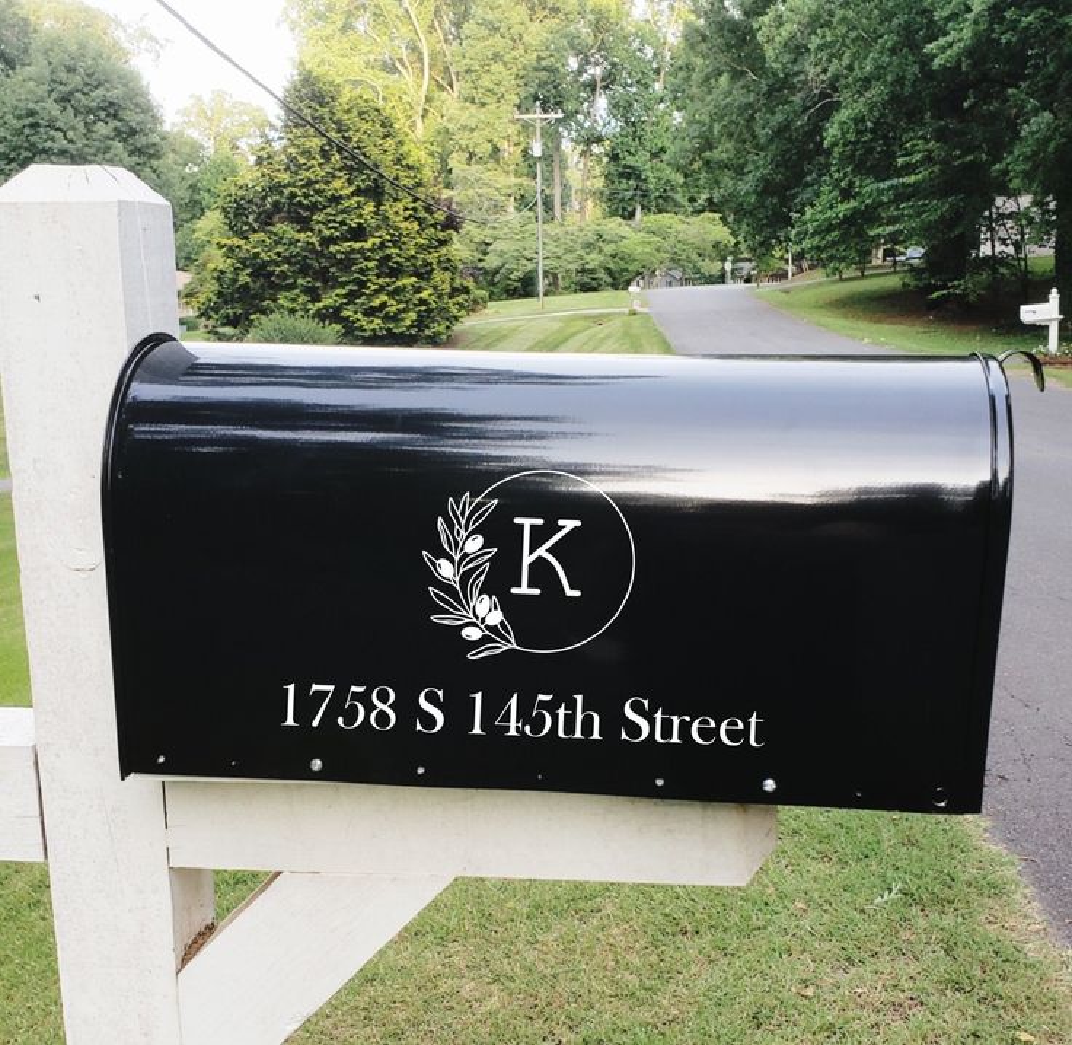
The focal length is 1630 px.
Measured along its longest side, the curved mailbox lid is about 20 inches.
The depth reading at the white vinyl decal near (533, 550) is 37 inches.
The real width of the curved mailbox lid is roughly 10 inches.
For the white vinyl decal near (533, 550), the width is 5 inches.
